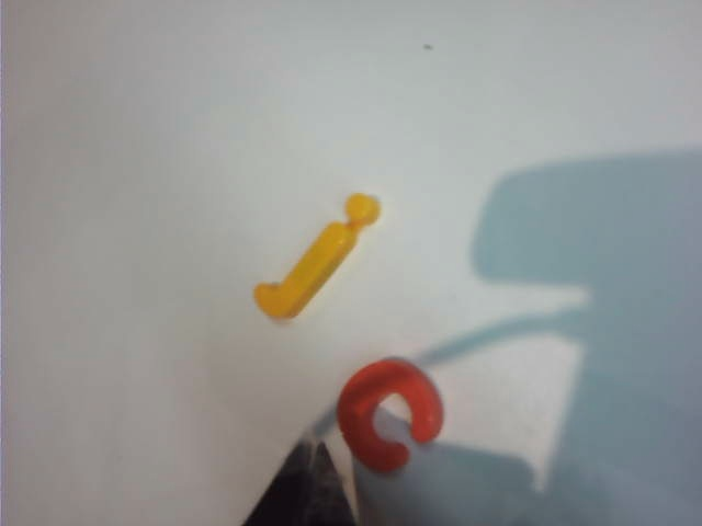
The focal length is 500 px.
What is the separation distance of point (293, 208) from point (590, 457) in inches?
3.59

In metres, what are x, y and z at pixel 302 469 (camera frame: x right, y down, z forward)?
(-0.010, 0.037, 0.089)

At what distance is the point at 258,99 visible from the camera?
0.491 feet

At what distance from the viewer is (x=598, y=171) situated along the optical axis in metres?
0.101

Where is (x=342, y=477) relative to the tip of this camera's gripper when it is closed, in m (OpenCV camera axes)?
(0.005, 0.014, 0.024)

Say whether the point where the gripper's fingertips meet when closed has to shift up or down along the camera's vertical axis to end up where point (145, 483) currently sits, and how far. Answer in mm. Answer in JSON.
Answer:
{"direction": "down", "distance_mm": 30}

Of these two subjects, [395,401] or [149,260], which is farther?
[149,260]

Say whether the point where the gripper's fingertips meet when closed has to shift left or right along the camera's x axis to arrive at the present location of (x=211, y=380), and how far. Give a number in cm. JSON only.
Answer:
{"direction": "left", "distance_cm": 3.3}

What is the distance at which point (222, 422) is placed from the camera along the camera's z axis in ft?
0.459

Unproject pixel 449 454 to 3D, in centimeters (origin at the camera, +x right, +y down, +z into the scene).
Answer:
(2.0, 4.2, 10.8)

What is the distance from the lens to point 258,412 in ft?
0.440

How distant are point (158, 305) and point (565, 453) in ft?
0.402

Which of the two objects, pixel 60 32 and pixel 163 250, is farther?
pixel 60 32

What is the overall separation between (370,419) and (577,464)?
44 millimetres

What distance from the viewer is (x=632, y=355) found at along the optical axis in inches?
3.69

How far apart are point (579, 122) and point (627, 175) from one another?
0.015m

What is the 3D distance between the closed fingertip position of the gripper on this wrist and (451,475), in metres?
0.032

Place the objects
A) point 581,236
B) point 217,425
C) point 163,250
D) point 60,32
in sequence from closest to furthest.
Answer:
point 581,236
point 217,425
point 163,250
point 60,32

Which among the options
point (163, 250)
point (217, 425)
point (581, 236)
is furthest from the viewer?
point (163, 250)

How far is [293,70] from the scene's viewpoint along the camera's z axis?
14.4 centimetres

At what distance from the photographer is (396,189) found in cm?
12.3

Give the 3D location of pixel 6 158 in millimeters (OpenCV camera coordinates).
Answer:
(-155, -45, 220)

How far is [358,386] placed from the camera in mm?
118

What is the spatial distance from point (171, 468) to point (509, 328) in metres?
0.107

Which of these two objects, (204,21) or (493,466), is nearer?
(493,466)

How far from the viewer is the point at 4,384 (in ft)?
0.646

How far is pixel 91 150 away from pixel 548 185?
165mm
